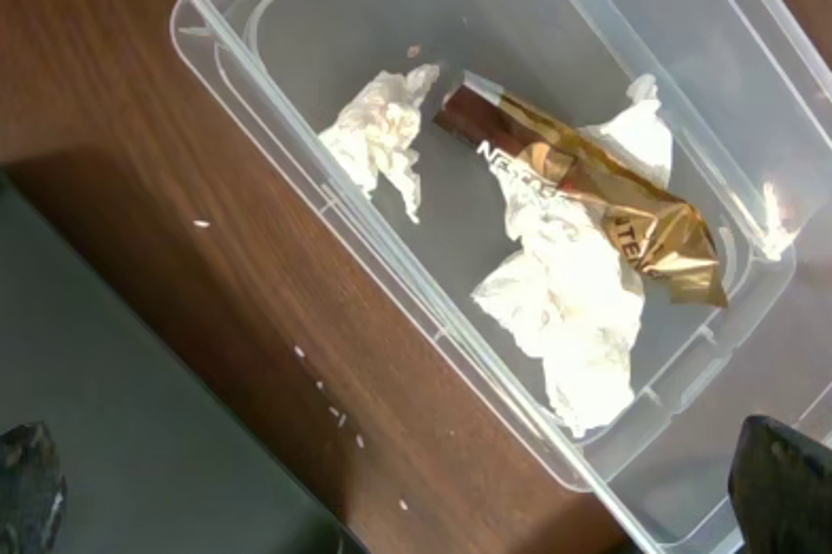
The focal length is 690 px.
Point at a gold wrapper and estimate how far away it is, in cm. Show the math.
Location: (659, 232)
Endpoints: (461, 86), (720, 281)
Apparent size = sqrt((720 - 461)^2 + (281 - 86)^2) = 324 px
Real size: about 15.6 cm
Distance = focal length * real size / apparent size = 690 * 15.6 / 324 = 33.2 cm
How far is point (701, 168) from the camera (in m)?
0.39
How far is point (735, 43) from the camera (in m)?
0.32
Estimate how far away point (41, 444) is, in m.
0.09
